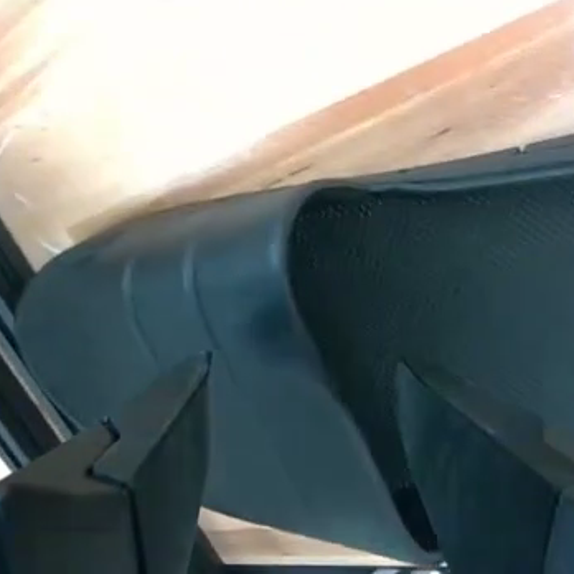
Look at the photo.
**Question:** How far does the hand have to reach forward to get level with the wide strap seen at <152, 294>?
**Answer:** about 3 cm

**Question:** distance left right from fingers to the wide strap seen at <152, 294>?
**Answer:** left 4 cm

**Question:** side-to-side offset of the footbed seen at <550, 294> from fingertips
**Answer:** right 6 cm

